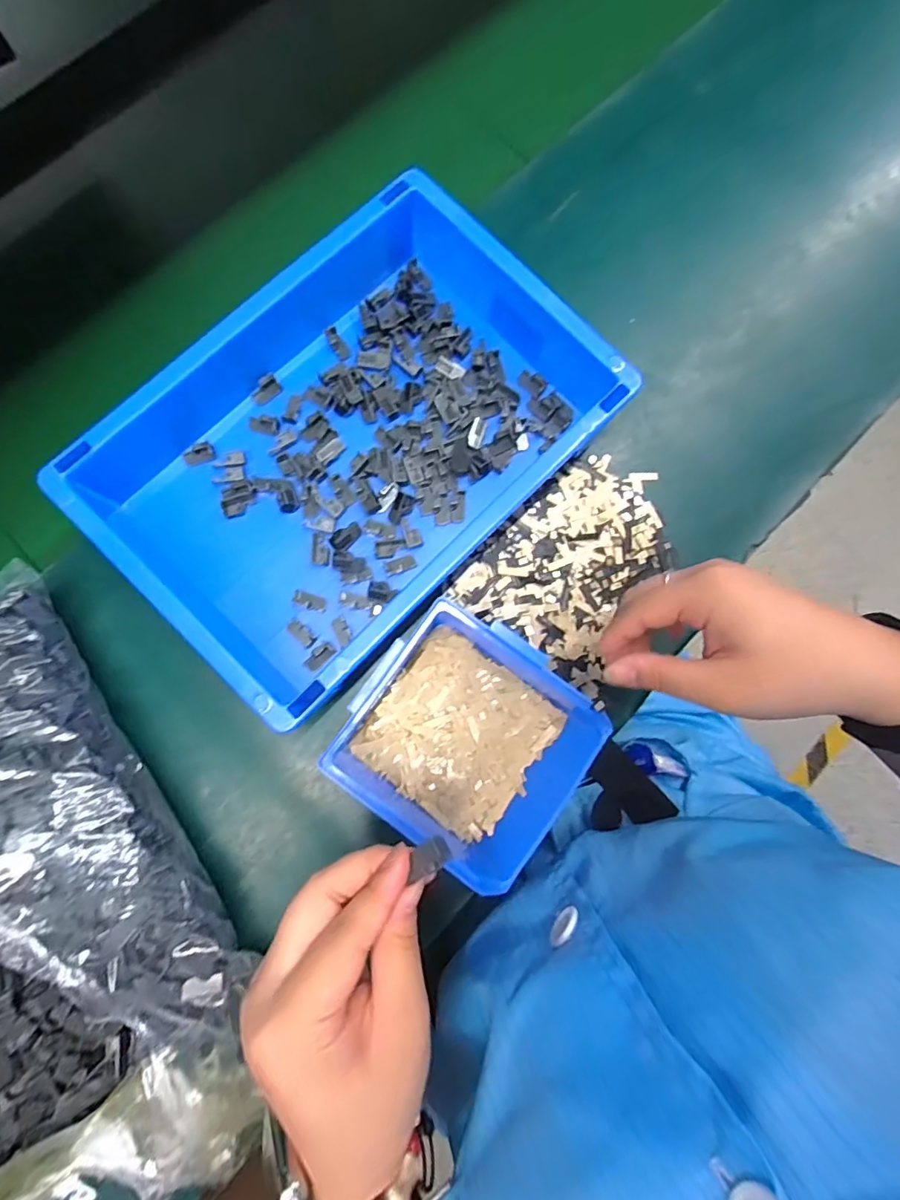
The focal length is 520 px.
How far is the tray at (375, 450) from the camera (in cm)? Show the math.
Edge pixels: (163, 617), (524, 263)
Physical size ≈ 33.6 cm
Apparent size = √((524 - 163)² + (617 - 263)²) = 506 px
Distance from the camera = focal length · physical size / apparent size = 520 · 33.6 / 506 = 34.5 cm
